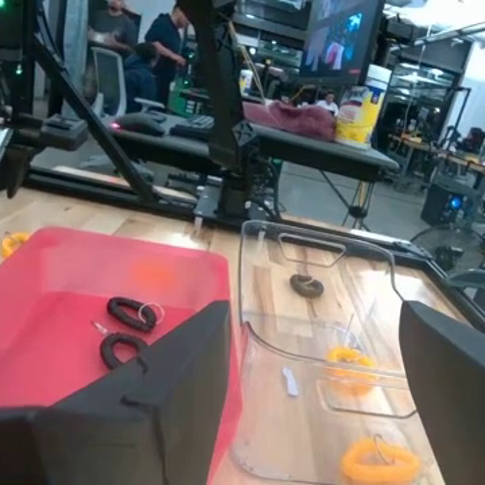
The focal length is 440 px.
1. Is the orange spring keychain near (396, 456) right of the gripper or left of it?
right
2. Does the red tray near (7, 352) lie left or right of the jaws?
left
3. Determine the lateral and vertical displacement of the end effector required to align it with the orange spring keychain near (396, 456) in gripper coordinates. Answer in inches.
right 3.0 / down 8.2
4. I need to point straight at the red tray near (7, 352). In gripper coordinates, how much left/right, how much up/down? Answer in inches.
left 9.1 / down 5.9
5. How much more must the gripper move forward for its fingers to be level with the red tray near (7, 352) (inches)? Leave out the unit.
7.9
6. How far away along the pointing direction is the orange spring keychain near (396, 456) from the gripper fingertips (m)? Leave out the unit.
0.156
